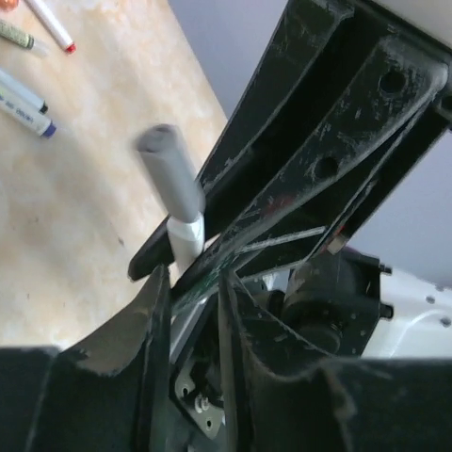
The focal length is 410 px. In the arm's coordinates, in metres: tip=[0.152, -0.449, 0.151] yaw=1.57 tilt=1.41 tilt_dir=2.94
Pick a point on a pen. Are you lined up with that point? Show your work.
Pen: at (19, 110)
Where the gripper would land if lowered straight down: (197, 278)
Gap right in the image ~ -0.021 m
Gap up in the image ~ 0.137 m
Image right, in the arm's axes = (cos(yaw), sin(yaw)) = (cos(1.57), sin(1.57)) = (0.001, 1.000)
Image up, in the arm's axes = (-sin(yaw), cos(yaw)) = (-1.000, 0.001)
Move = gap right * image right + gap up * image up = -0.021 * (0.001, 1.000) + 0.137 * (-1.000, 0.001) = (-0.137, -0.021) m
New position = tip + move = (0.152, -0.449) + (-0.137, -0.021) = (0.015, -0.470) m
Length of the move = sqrt((-0.137)**2 + (-0.021)**2) = 0.139 m
Lined up (within 0.02 m)? 0.139 >= 0.02, so no
